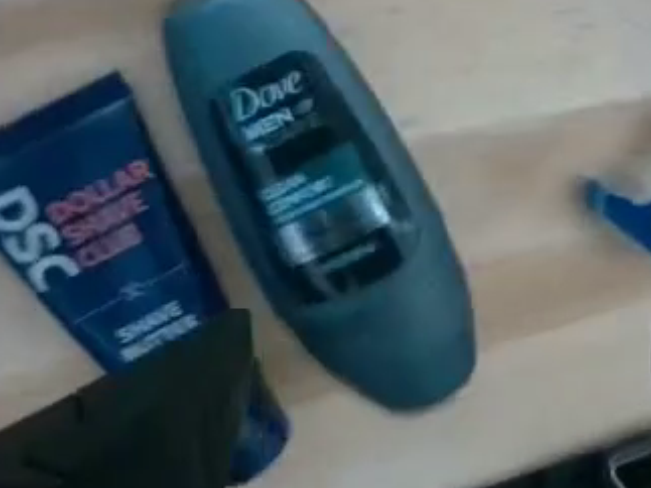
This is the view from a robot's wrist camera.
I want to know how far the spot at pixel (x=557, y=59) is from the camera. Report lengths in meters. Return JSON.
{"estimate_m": 0.174}
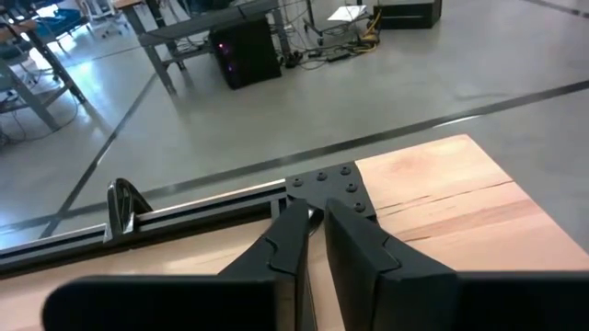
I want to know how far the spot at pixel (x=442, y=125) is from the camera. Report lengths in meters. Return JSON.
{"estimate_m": 1.646}
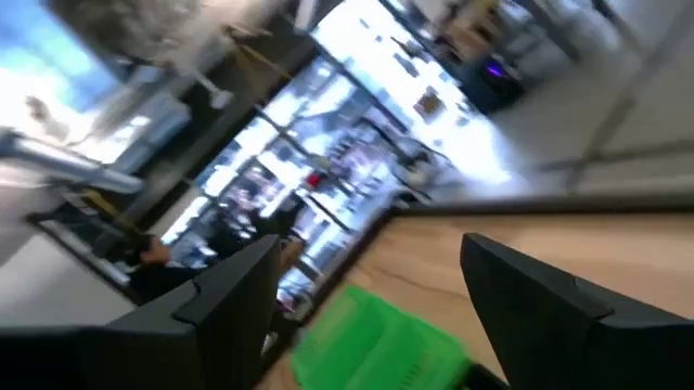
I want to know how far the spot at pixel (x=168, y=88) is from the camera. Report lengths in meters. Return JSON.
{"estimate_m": 2.661}
